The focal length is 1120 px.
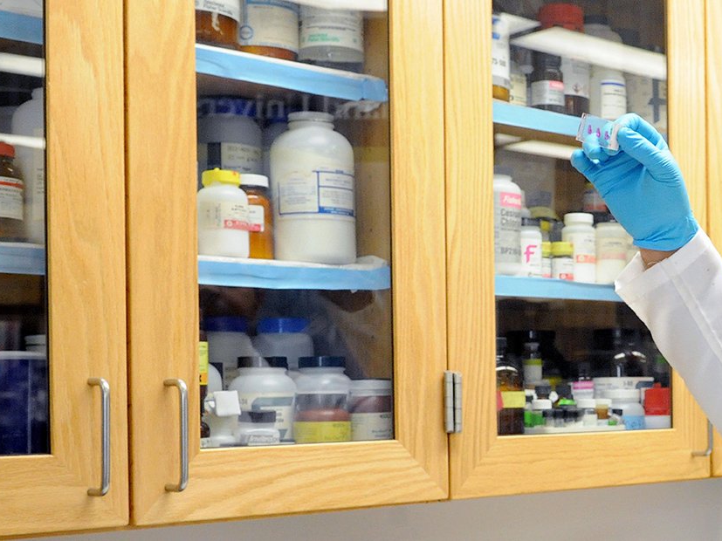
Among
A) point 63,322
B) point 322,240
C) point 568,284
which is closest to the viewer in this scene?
point 63,322

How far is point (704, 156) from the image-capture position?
1.94 metres

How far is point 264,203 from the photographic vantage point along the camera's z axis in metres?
1.54

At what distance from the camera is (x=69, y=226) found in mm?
1268

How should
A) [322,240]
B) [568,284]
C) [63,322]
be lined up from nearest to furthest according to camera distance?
1. [63,322]
2. [322,240]
3. [568,284]

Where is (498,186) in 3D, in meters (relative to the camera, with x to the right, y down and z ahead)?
(0.21, -0.13, 1.72)

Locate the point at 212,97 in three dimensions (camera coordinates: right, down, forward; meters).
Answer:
(-0.19, -0.22, 1.44)

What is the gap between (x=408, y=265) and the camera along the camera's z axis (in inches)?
61.2

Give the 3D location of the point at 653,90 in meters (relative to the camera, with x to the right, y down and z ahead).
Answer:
(0.51, -0.31, 1.92)

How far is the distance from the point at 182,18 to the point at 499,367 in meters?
0.69

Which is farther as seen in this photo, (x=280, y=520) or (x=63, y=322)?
(x=280, y=520)

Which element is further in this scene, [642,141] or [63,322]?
[642,141]

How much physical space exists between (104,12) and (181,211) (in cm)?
24

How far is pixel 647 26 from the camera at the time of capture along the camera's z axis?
192cm

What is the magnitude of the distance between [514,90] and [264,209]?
486 millimetres

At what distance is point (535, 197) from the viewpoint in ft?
6.00

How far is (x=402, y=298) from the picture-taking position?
1.54 meters

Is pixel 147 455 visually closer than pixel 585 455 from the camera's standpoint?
Yes

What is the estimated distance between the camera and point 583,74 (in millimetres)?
1891

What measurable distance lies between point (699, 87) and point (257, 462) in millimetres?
1054

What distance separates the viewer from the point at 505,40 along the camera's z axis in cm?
174

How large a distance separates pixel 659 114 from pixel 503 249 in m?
0.43

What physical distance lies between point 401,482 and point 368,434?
0.08 m
